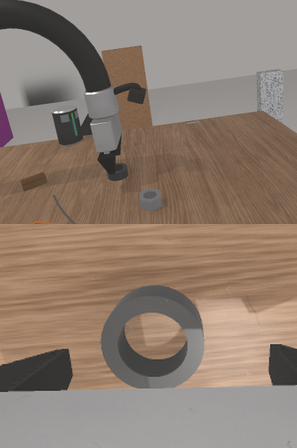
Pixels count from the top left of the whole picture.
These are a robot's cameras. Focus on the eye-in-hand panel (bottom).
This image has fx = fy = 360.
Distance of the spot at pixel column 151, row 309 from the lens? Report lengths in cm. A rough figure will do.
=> Somewhere near 16 cm.
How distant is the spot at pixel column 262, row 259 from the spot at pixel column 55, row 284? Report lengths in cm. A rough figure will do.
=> That's roughly 10 cm.
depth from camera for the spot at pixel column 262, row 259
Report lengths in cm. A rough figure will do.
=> 17 cm, roughly.
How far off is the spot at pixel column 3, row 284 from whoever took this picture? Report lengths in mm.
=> About 184 mm from the camera.
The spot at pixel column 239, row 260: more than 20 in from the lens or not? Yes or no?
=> No.
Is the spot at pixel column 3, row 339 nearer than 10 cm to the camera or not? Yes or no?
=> No.
